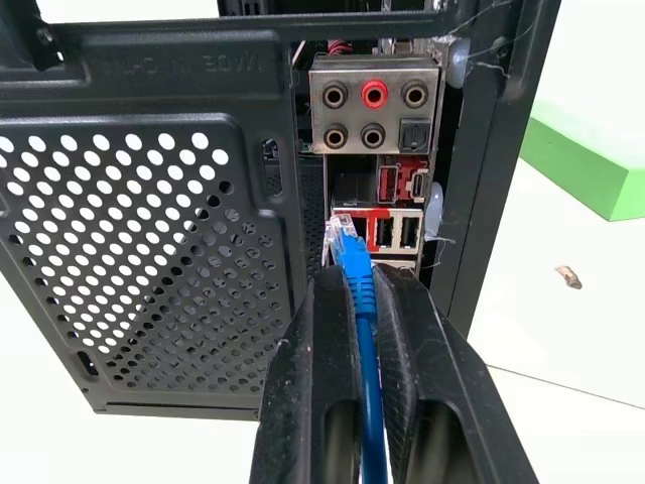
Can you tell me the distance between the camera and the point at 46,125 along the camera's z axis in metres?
0.114

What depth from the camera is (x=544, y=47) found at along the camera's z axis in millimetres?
100

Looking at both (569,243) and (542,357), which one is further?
(569,243)

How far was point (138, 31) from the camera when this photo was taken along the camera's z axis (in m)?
0.098

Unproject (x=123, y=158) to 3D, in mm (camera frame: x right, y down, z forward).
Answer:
(-59, -25, 120)

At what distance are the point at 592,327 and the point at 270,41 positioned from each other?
0.248 meters

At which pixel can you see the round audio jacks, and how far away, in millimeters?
[374, 95], 113 millimeters

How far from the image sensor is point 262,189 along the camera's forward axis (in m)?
0.130

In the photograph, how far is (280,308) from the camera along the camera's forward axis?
0.530 feet

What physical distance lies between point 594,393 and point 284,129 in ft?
0.673

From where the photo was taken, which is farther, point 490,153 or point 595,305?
point 595,305

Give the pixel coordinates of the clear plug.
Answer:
(342, 230)

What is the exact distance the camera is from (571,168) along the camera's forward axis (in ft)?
1.205

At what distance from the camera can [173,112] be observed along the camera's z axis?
0.112 metres

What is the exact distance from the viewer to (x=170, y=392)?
0.199 m

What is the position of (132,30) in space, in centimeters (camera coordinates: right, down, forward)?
(-4.6, -5.3, 9.8)

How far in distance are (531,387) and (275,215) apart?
0.170 metres

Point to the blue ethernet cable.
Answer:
[365,383]

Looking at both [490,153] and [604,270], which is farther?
[604,270]

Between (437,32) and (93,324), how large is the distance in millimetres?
168
